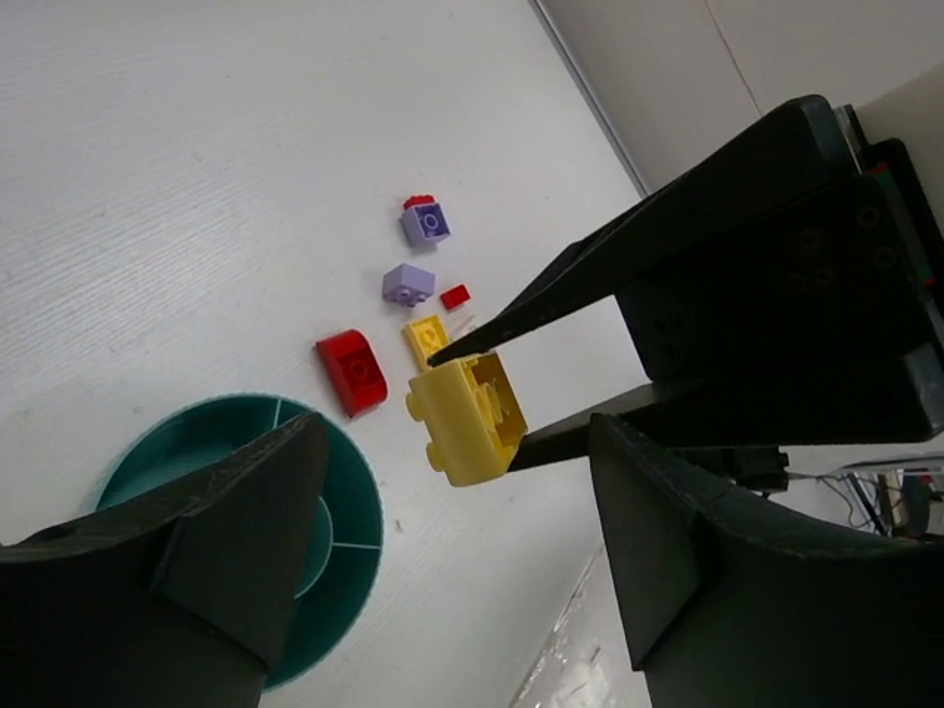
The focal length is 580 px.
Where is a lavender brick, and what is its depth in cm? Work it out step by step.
Pixel: (407, 283)
Edge pixels: (384, 278), (431, 293)
Size in pixels = √((431 − 384)² + (293 − 278)²) = 49 px
Physical size ≈ 4.2 cm
Depth = focal length × physical size / size in pixels = 580 × 4.2 / 49 = 49.7 cm
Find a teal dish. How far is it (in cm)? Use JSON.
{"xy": [201, 434], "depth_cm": 34.1}
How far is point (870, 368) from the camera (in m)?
0.129
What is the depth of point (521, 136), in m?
0.644
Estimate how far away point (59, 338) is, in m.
0.334
